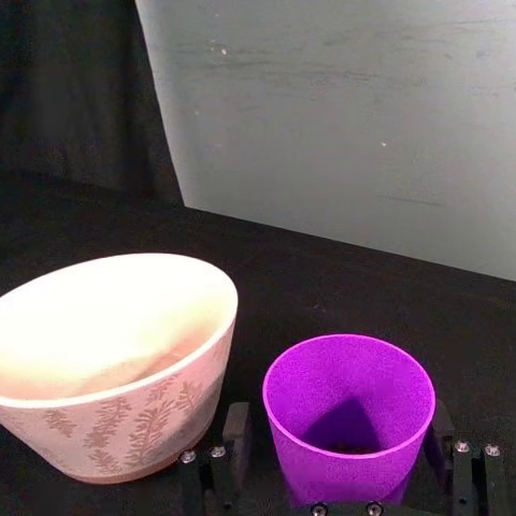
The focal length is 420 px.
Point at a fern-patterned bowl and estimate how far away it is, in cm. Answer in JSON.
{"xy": [98, 360], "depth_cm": 27.2}
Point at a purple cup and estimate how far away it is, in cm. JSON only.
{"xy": [348, 400], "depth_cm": 16.7}
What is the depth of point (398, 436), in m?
0.16
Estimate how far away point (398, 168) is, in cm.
70.5
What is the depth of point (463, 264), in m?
0.72
